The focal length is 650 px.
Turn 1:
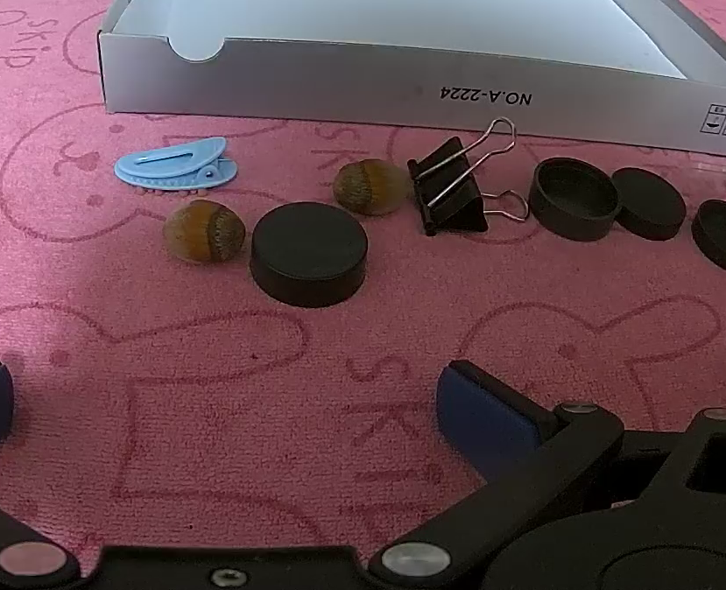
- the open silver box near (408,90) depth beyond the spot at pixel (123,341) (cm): 7
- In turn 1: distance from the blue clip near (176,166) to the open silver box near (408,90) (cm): 9
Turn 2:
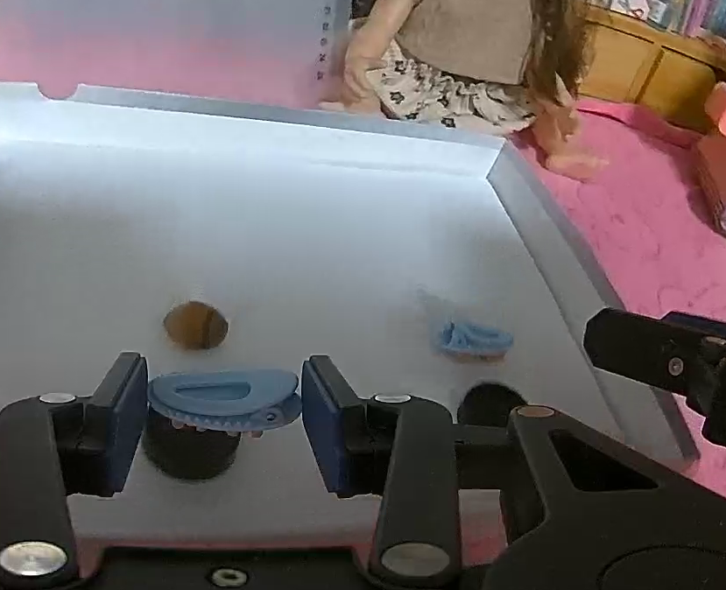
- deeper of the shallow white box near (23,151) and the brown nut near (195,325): shallow white box
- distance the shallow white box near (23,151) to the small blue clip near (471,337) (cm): 23
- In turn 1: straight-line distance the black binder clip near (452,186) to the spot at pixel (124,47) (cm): 13
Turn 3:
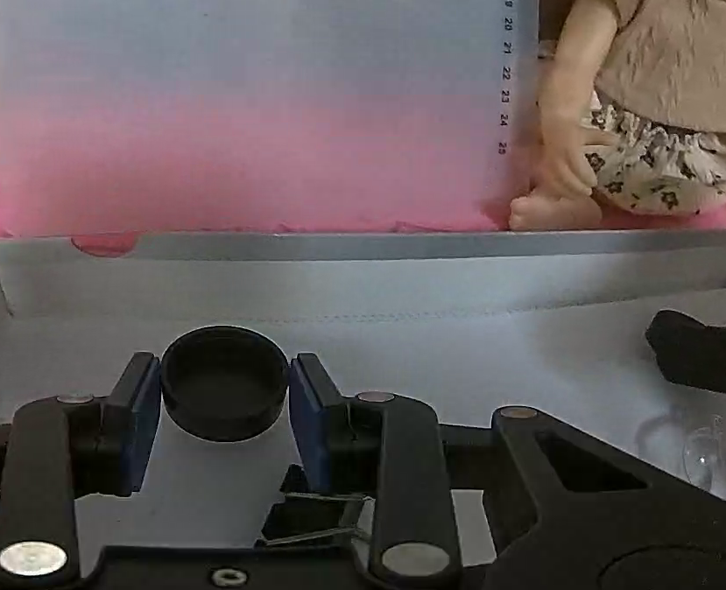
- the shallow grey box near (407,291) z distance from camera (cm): 21
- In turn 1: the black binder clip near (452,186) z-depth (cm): 21
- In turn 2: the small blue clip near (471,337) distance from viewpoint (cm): 29
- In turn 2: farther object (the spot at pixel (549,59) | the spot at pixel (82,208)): spot at pixel (549,59)
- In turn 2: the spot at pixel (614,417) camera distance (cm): 29
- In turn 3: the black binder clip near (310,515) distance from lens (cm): 16
